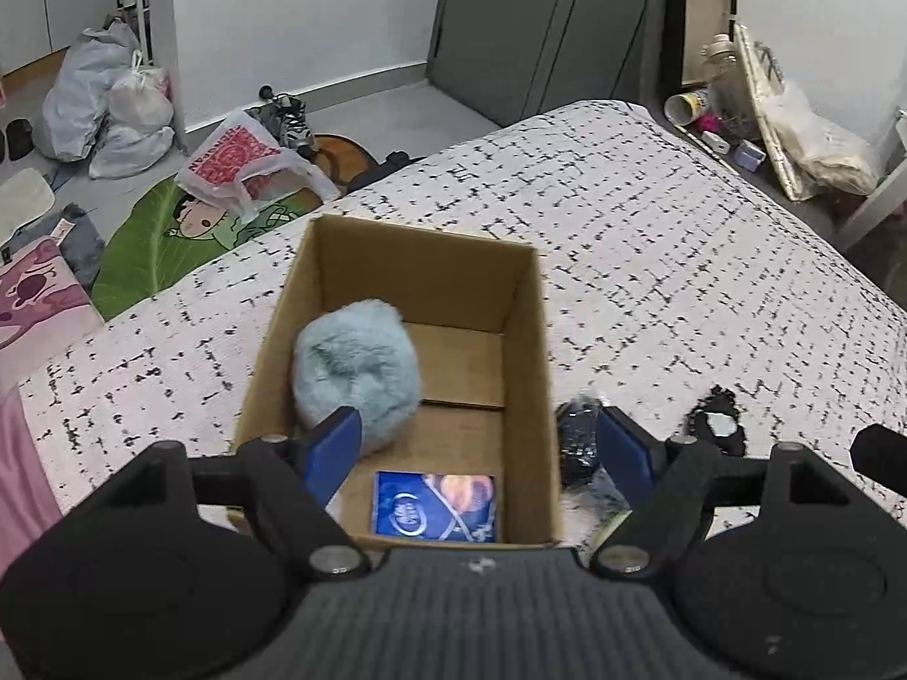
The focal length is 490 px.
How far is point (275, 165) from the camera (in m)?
1.016
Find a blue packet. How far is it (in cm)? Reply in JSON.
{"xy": [413, 505], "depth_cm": 26.2}
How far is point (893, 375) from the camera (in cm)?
43.8
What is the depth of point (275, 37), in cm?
114.2
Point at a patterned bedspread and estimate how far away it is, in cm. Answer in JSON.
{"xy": [682, 284], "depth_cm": 47.3}
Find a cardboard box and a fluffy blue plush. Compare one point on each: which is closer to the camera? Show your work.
Cardboard box: pixel (469, 302), depth ≈ 36.2 cm
Fluffy blue plush: pixel (354, 356), depth ≈ 27.7 cm
Compare the depths: 27.7 < 36.2
Answer: fluffy blue plush
